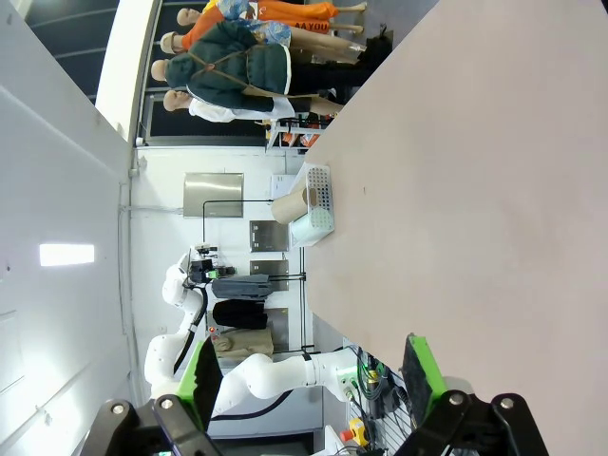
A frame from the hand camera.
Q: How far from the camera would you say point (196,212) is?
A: About 162.1 inches.
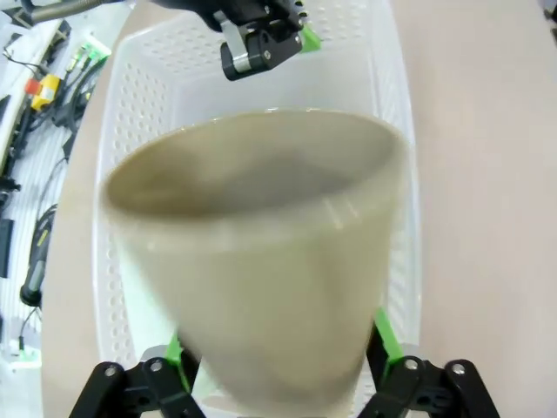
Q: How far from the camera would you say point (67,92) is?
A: About 21.9 inches.
